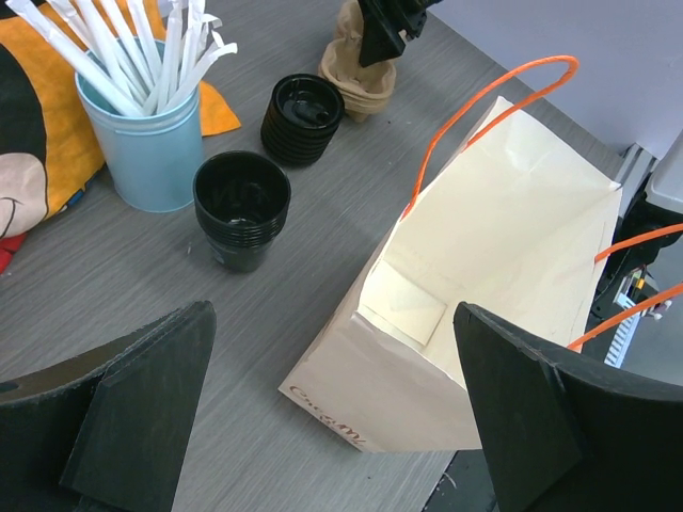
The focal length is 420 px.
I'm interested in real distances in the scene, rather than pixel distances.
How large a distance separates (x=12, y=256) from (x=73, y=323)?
0.322 ft

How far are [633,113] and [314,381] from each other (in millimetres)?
782

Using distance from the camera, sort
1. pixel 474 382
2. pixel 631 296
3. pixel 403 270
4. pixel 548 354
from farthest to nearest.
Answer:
pixel 631 296 → pixel 403 270 → pixel 474 382 → pixel 548 354

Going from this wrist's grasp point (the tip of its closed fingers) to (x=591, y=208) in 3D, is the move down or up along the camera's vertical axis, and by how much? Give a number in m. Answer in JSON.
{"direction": "up", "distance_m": 0.056}

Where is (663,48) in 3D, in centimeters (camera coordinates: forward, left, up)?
(66.7, -51.5, 33.7)

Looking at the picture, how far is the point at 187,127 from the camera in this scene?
0.410 meters

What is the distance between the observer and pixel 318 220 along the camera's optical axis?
0.543 metres

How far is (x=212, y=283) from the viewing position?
473 mm

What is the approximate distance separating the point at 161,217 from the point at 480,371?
45.6 centimetres

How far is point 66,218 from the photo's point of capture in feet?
1.523

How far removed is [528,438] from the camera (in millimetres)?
93

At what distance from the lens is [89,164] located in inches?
17.95

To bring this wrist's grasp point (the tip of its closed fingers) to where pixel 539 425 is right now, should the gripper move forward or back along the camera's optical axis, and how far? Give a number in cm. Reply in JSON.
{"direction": "back", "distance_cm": 6.1}

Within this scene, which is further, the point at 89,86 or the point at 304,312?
the point at 304,312

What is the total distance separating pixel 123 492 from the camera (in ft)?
0.286

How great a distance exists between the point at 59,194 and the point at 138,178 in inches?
3.25

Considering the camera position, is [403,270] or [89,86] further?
[403,270]

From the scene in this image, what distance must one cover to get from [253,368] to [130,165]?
0.795ft

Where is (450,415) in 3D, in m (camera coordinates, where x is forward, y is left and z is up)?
(0.238, -0.062, -0.090)

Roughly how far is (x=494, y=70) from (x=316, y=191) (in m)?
0.470

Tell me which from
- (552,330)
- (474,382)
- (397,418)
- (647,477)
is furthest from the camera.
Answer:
(397,418)

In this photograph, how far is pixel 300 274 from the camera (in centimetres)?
50.4

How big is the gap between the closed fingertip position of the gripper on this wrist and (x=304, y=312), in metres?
0.340

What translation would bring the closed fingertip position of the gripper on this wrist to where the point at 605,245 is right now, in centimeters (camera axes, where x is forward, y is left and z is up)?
(12.5, -17.7, 2.6)

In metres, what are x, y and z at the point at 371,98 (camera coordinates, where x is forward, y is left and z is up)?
(0.565, -0.040, 0.216)

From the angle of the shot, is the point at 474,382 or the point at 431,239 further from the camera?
the point at 431,239

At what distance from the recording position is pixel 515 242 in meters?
0.384
